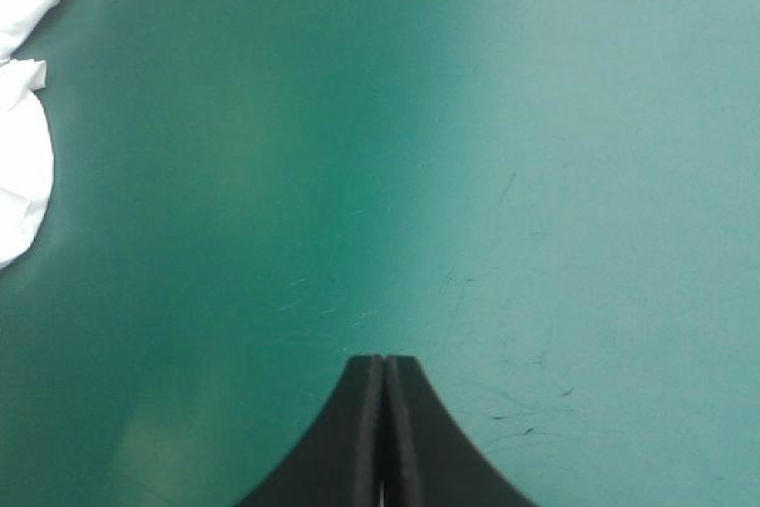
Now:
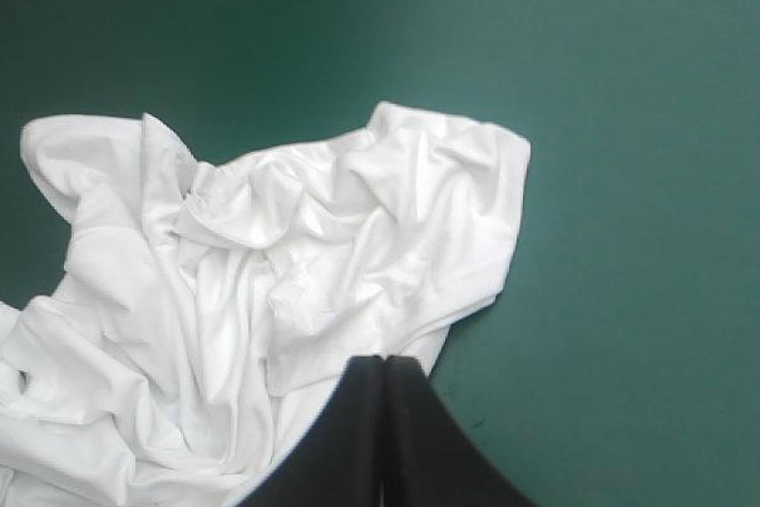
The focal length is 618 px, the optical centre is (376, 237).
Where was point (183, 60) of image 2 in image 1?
[299, 53]
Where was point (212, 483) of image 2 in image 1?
hidden
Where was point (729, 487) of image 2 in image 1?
out of view
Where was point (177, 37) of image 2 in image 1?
[294, 32]
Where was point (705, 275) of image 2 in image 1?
out of view
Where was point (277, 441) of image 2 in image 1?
hidden
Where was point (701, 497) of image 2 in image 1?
out of view
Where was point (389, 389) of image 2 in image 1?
on the gripper
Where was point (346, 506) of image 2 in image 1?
on the gripper
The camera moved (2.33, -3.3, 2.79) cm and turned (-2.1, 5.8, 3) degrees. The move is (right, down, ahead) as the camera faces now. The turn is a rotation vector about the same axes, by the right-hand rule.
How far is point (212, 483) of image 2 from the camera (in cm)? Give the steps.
In image 1: hidden, so can't triangulate
Depth: about 35.0 cm
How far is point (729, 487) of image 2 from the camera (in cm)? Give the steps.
In image 1: out of view, so can't triangulate
Depth: about 32.8 cm
